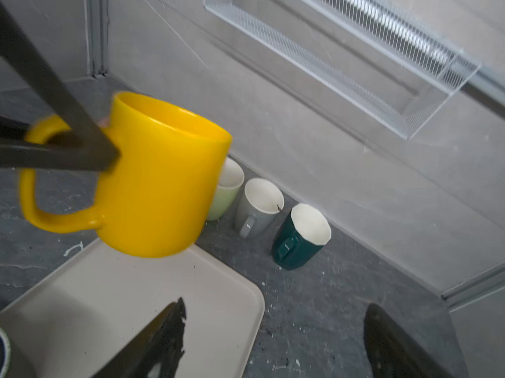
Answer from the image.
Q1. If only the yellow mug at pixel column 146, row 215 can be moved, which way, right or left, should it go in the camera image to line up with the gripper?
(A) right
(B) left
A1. A

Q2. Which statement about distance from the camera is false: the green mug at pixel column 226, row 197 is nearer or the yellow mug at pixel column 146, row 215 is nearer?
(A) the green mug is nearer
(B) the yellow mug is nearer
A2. A

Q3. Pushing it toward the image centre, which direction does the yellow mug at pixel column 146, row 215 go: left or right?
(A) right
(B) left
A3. A

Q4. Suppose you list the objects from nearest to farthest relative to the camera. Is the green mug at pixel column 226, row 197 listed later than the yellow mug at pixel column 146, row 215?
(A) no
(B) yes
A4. B

